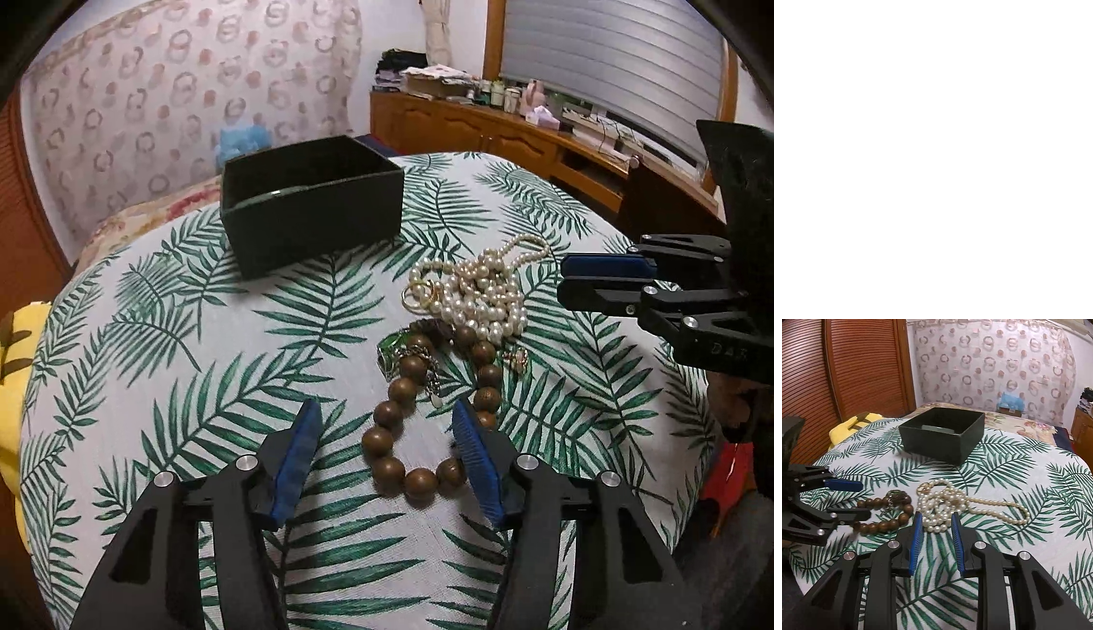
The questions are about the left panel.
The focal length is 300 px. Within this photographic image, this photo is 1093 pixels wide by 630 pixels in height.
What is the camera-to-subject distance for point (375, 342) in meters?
0.164

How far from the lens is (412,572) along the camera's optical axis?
9.1cm

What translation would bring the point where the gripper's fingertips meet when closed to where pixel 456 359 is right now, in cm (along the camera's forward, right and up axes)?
(2.8, 3.8, 1.9)

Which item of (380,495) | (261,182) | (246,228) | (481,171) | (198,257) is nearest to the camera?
(380,495)

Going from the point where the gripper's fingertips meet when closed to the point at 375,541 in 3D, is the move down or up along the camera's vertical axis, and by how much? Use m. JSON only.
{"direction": "down", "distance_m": 0.052}

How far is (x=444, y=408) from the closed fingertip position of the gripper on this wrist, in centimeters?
3.0

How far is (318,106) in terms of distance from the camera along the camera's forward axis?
5.244ft

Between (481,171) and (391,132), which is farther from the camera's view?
(391,132)

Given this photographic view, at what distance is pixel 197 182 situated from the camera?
151.2 centimetres

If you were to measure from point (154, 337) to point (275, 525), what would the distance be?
0.561 ft

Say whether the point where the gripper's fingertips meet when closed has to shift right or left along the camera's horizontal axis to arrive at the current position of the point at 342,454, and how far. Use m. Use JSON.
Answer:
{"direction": "left", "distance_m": 0.020}

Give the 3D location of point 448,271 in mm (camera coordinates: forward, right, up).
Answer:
(203, 43, 41)

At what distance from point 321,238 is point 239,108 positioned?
6.606 feet

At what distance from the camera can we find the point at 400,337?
156 millimetres

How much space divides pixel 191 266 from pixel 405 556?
0.822 feet

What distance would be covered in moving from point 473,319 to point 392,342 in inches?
2.02

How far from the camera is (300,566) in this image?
0.090m

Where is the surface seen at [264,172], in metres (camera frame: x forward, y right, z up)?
(0.244, -0.120, 0.154)

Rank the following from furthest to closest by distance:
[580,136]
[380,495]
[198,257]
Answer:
[580,136]
[198,257]
[380,495]

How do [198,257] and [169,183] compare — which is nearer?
[198,257]

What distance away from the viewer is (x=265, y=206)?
0.162m

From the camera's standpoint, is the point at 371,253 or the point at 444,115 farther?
the point at 444,115

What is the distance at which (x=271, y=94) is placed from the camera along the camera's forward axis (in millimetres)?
1387

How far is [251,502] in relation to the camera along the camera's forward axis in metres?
0.062

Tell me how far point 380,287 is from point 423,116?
181.8cm

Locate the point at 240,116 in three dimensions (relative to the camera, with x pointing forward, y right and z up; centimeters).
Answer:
(139.6, -95.6, 139.6)

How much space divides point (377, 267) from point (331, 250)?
1.49 inches
